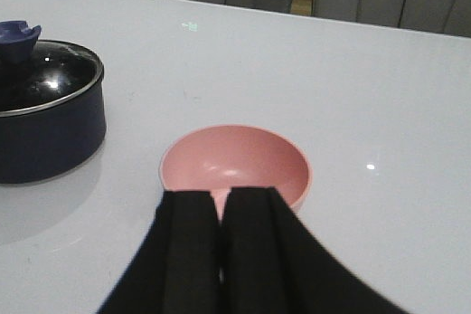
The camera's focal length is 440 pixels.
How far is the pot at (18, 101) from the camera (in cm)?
45.9
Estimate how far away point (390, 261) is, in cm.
38.3
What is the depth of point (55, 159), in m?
0.457
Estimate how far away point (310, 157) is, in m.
0.508
